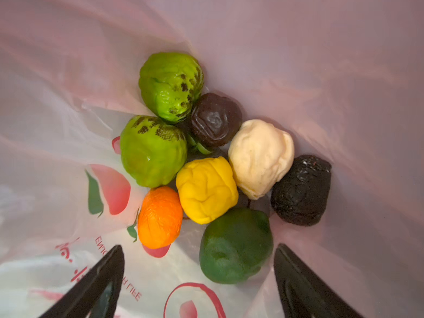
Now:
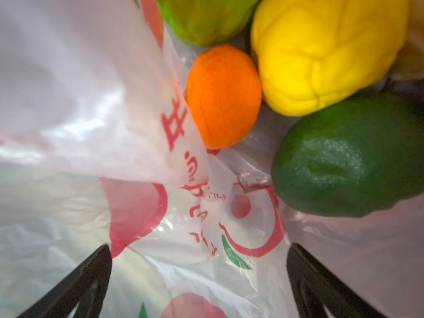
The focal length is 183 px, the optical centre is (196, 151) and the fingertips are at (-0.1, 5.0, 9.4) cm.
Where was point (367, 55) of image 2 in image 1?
[221, 199]
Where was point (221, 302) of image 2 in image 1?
out of view
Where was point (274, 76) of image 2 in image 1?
[186, 208]
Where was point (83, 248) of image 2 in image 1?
out of view
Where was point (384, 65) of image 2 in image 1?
[231, 201]
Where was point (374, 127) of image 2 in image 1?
[234, 230]
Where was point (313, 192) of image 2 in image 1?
[217, 270]
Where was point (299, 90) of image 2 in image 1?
[198, 214]
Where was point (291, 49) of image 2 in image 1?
[190, 197]
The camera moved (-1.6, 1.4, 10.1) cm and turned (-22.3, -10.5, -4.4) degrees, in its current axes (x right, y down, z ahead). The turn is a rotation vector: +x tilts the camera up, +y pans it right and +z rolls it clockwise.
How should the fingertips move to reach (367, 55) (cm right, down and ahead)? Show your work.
Same point in image 1: (221, 199)
Lens distortion: small
With the camera's turn undone = (221, 199) rotated by (22.3, 10.5, 4.4) degrees = (255, 130)
Shift in x = 255 - 367 = -112 px
Pixels from centre = 255 - 196 = 59 px
Depth = (focal length × move right - pixels from centre × move ahead) / shift = (183 × (-1.6) - 59 × 10.1) / (-112) = (-292.8 - 595.9) / (-112) = -888.7 / (-112) = 7.9 cm
Right of the camera ≈ 7.5 cm
Down from the camera ≈ -3.9 cm
Offset = (right, down, depth) - fingertips = (7.5, -3.9, 7.9) - (-0.1, 5.0, 9.4) = (7.6, -8.9, -1.5) cm
Is that point where the fingertips would close? no
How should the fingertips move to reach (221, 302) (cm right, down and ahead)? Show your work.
Same point in image 1: out of view, so can't triangulate
Depth by eye ≈ 20.3 cm
Right of the camera ≈ 2.7 cm
Down from the camera ≈ 15.7 cm
Offset = (right, down, depth) - fingertips = (2.7, 15.7, 20.3) - (-0.1, 5.0, 9.4) = (2.8, 10.7, 10.9) cm
Is that point where the fingertips would close? no
